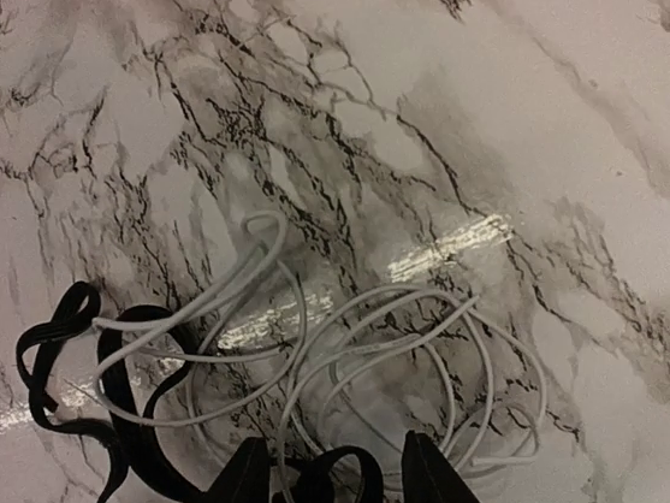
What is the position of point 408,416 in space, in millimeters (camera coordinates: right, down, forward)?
(22, 50, 118)

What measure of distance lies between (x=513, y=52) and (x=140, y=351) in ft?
0.533

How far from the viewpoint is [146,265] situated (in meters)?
0.126

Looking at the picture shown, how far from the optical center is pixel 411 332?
0.120 m

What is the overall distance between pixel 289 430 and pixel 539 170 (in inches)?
4.47

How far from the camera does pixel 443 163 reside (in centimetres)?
12.3

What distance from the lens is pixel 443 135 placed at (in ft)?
0.404

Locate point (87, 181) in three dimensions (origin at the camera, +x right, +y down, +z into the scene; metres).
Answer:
(-0.089, -0.025, 0.130)

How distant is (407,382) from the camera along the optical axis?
11.9cm

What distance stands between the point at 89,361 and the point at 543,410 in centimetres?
15.3

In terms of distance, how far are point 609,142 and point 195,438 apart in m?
0.172

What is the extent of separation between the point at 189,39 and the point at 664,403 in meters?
0.220

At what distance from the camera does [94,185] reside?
12.9 centimetres

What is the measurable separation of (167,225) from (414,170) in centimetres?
8.0

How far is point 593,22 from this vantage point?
0.123 metres

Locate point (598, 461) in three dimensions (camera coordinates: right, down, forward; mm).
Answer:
(92, 74, 112)

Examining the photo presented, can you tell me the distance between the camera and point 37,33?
0.138m

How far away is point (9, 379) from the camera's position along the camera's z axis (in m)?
0.127
